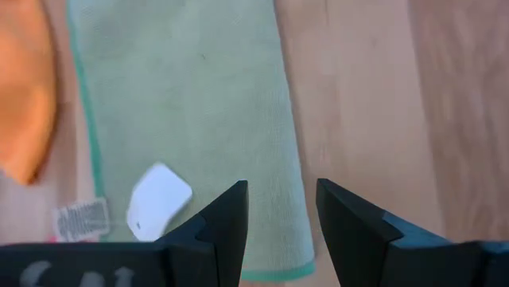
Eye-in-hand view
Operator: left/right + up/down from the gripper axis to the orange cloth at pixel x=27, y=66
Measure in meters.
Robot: Left 0.204m / up 0.045m.
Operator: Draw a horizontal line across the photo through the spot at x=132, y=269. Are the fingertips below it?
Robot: No.
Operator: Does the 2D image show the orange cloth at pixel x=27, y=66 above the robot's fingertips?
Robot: Yes.
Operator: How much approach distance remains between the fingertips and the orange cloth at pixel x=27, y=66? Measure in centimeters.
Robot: 12.7cm.
